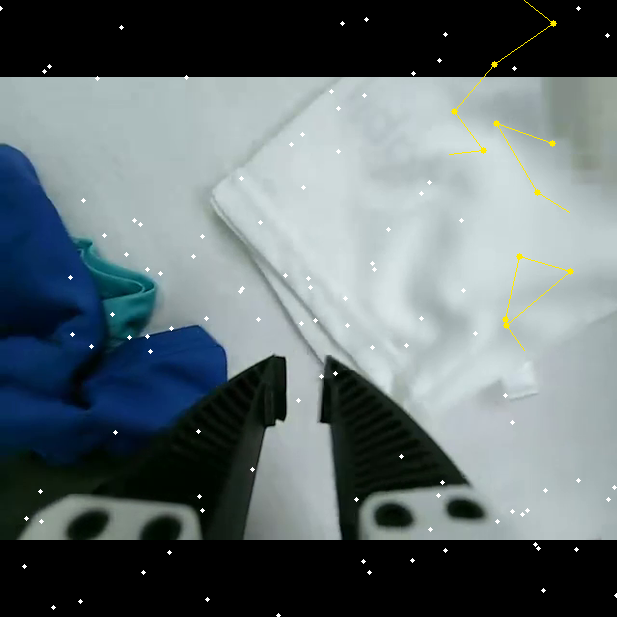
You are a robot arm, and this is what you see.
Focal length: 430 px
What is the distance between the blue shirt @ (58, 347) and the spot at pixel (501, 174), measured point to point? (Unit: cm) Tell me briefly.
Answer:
They're about 20.1 cm apart.
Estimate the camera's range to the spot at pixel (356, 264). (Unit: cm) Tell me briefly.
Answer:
Depth: 20.5 cm.
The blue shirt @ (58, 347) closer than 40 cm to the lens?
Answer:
yes
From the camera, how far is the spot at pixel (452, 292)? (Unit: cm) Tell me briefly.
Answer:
Roughly 20.2 cm.
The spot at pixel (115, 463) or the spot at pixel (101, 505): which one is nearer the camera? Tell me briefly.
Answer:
The spot at pixel (101, 505), I think.
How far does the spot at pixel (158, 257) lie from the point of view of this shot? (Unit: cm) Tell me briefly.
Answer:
Depth: 21.6 cm.
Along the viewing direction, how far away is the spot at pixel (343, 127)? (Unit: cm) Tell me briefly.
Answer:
Roughly 19.1 cm.
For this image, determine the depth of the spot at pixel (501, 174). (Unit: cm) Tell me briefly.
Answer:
The depth is 18.8 cm.
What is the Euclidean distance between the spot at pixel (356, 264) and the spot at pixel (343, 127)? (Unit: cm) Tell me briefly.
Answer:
Somewhere around 6.0 cm.
